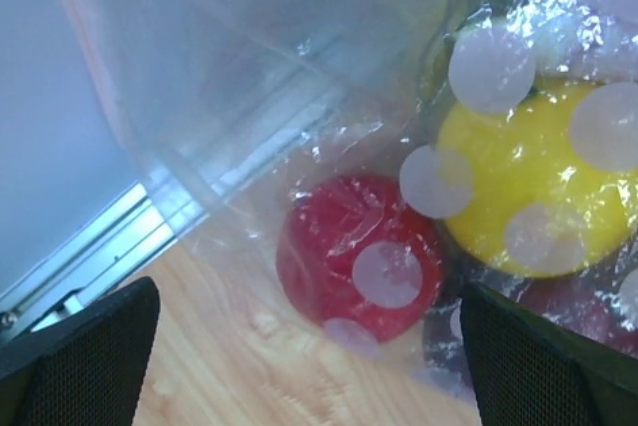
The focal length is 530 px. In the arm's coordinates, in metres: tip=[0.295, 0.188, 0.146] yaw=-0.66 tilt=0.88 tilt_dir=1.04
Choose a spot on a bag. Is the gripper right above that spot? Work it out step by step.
Bag: pixel (526, 145)
Where the gripper would land: (331, 280)
Offset right in the image ≈ 0.065 m
Offset up in the image ≈ 0.047 m
Image right, in the arm's axes = (cos(yaw), sin(yaw)) = (cos(-0.66), sin(-0.66)) = (0.790, -0.613)
Image up, in the arm's axes = (-sin(yaw), cos(yaw)) = (0.613, 0.790)
Move = offset right × image right + offset up × image up = 0.065 × (0.790, -0.613) + 0.047 × (0.613, 0.790) = (0.080, -0.003) m
Goal = tip + move = (0.295, 0.188) + (0.080, -0.003) = (0.375, 0.185) m
Distance to move = √(0.080² + (-0.003)²) = 0.080 m
Lined up (within 0.02 m)? 0.080 ≥ 0.02, so no
